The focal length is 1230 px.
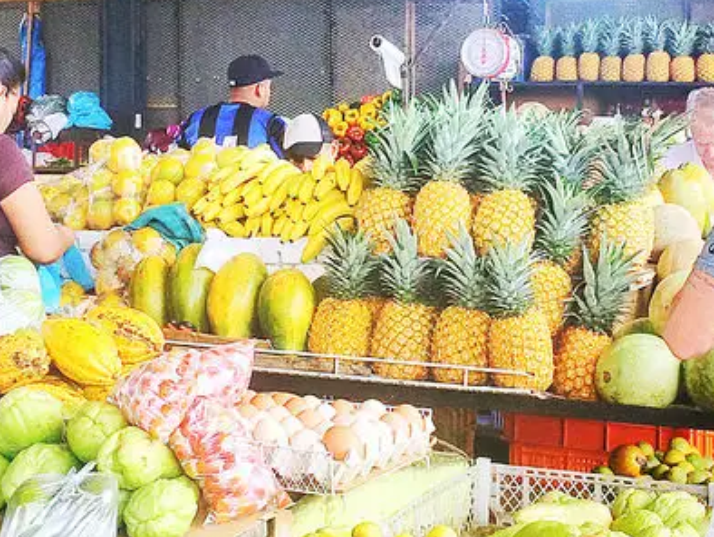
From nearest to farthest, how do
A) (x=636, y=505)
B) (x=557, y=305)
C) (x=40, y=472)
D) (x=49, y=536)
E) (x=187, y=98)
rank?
(x=49, y=536), (x=40, y=472), (x=636, y=505), (x=557, y=305), (x=187, y=98)

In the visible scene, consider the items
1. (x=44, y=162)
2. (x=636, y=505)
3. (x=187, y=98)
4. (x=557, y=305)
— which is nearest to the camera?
(x=636, y=505)

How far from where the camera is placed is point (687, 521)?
2896mm

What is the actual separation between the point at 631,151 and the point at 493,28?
6.83 m

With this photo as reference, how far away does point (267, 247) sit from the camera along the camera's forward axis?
409cm

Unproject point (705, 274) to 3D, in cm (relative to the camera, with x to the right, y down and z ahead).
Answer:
(70, 1, 251)

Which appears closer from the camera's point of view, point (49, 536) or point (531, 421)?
point (49, 536)

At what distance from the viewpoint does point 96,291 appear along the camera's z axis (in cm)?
436

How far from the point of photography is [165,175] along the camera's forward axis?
15.5 feet

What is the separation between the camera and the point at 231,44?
1101cm

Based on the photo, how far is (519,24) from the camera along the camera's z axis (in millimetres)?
12055

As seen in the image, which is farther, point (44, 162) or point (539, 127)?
point (44, 162)

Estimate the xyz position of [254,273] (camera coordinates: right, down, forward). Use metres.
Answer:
(-0.32, 0.01, 3.84)

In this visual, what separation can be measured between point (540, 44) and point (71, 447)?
10.4m

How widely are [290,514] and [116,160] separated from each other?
280cm

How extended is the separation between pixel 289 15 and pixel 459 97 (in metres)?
7.34

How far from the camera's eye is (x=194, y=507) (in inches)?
87.1

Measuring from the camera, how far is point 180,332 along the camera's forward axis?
3676 mm

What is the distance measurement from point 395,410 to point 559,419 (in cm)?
126

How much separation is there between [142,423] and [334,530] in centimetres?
41

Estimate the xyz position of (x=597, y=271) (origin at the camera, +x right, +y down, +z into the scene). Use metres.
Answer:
(0.70, 0.01, 3.62)

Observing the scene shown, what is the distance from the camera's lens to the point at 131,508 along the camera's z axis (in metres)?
2.16

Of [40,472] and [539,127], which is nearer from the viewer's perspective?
[40,472]
